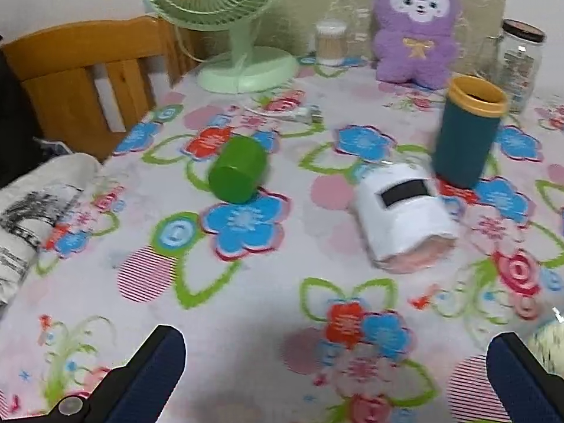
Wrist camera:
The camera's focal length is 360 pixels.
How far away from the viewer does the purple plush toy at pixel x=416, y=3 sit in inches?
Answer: 18.7 inches
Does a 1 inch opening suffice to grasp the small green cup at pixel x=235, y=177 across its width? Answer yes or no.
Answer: no
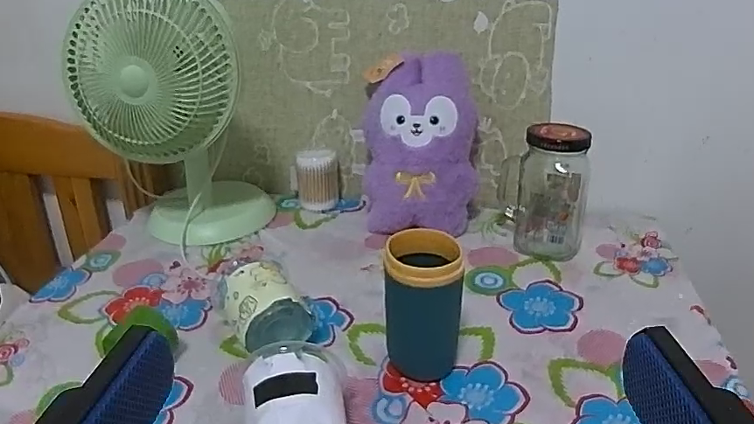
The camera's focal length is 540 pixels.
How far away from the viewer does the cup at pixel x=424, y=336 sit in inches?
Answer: 15.4 inches
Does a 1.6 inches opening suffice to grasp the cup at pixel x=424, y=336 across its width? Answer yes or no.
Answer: no
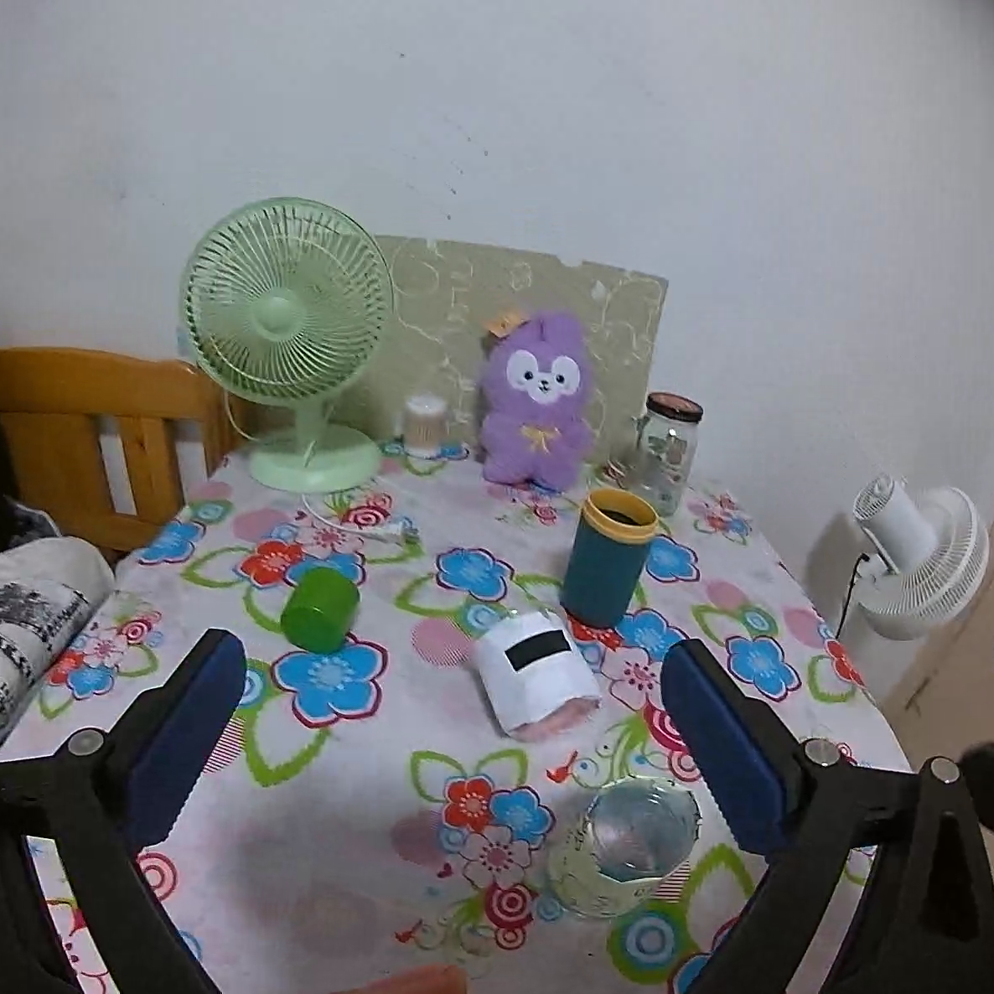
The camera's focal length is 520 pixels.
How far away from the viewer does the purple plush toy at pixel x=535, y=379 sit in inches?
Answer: 24.1 inches
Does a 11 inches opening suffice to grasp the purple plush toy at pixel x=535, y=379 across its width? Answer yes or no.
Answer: yes
